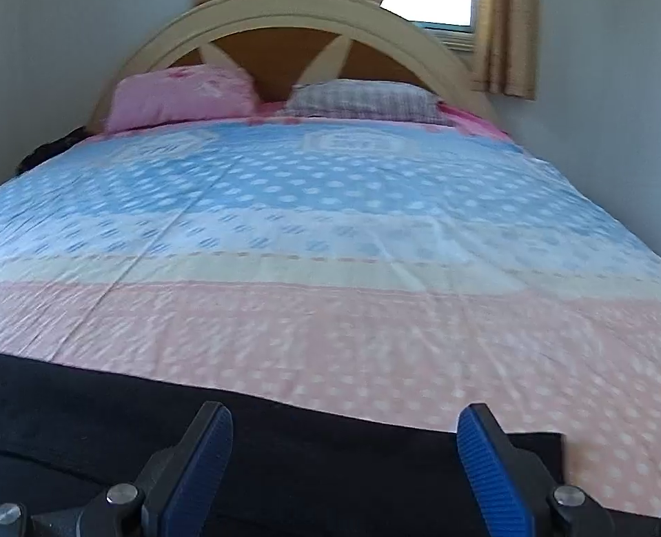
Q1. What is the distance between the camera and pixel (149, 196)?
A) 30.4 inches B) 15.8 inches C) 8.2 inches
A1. A

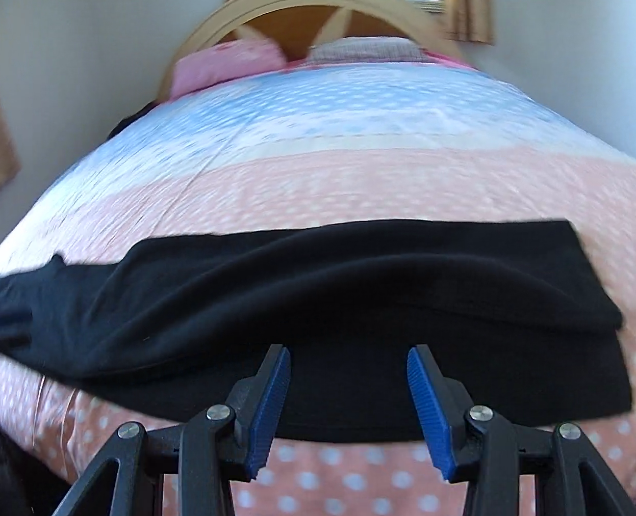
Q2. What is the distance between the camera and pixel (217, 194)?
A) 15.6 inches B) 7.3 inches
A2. A

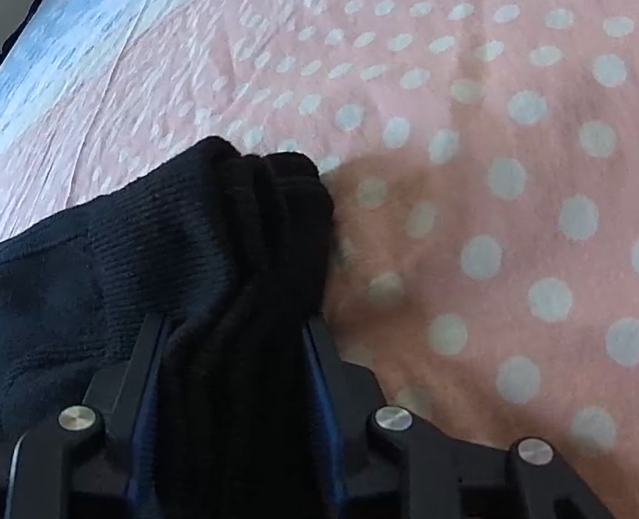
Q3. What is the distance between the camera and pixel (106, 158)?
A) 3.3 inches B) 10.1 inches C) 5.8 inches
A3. B

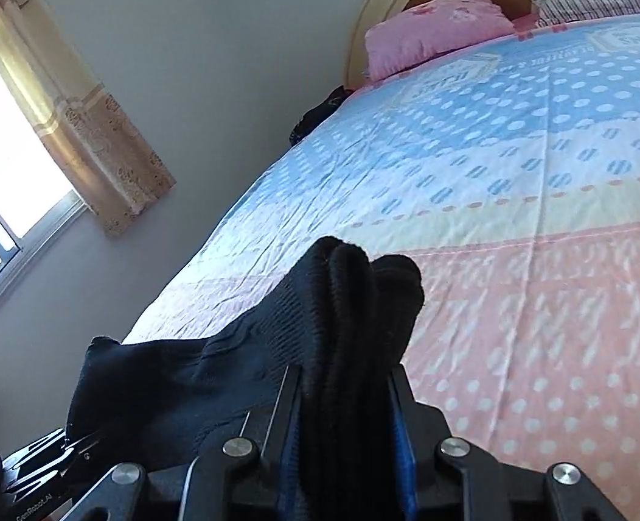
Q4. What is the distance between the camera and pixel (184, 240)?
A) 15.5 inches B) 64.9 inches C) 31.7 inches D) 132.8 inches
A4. B

